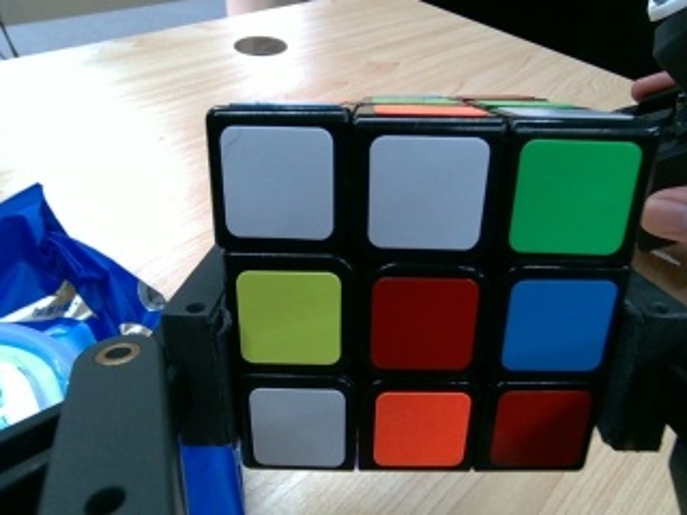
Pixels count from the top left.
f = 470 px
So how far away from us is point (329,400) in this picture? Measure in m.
about 0.081 m
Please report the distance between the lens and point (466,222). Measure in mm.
about 70 mm
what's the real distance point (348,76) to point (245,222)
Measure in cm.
about 36.4 cm
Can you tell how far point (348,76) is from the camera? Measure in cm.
about 40.3 cm
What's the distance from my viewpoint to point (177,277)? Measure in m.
about 0.226 m
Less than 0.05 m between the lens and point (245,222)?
no
